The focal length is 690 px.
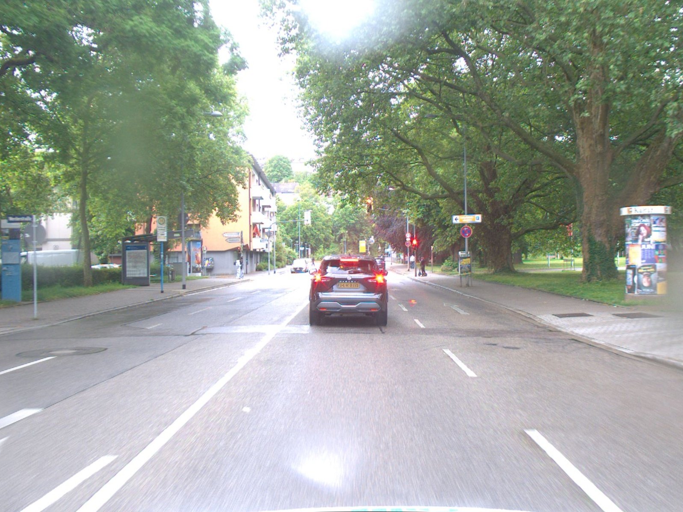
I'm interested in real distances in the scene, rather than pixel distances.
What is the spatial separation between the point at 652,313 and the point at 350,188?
32.8 metres

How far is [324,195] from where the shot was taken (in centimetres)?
4775

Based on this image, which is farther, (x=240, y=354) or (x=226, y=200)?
(x=226, y=200)

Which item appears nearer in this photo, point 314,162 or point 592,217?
point 592,217

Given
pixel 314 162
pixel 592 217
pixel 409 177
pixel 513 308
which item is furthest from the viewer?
pixel 409 177

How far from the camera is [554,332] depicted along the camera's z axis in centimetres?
1535

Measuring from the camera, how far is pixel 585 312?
60.6 feet

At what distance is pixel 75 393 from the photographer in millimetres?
8176

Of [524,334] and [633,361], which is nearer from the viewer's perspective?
[633,361]

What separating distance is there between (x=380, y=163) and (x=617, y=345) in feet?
120

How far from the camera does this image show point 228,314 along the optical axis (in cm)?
1992

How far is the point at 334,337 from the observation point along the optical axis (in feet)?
44.1

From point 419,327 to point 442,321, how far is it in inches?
84.7

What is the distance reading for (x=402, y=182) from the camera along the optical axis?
49097 millimetres

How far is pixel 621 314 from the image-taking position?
17921 millimetres

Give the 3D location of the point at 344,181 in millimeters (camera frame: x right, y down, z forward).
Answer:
(235, -5032, 48480)

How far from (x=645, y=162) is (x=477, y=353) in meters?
20.7

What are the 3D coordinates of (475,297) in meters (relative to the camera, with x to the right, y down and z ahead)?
(5.46, 1.60, 27.86)

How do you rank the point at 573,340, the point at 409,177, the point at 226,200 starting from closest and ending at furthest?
the point at 573,340 → the point at 226,200 → the point at 409,177

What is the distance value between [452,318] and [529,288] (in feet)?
44.0

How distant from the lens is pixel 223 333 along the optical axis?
14.7 meters

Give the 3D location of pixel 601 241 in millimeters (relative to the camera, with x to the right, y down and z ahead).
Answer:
(10755, -576, 28103)

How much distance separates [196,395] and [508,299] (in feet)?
61.5
